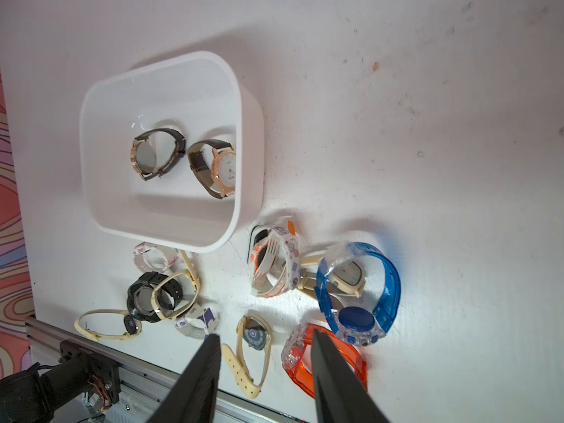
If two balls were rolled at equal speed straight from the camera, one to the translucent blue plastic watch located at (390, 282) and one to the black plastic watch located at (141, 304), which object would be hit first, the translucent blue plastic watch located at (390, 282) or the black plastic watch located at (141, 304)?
the translucent blue plastic watch
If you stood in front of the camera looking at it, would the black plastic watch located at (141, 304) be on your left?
no
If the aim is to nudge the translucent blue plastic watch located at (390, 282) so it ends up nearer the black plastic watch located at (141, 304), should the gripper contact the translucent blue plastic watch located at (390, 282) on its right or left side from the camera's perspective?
right
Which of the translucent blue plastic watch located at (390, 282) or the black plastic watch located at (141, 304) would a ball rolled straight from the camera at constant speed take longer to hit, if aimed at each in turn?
the black plastic watch
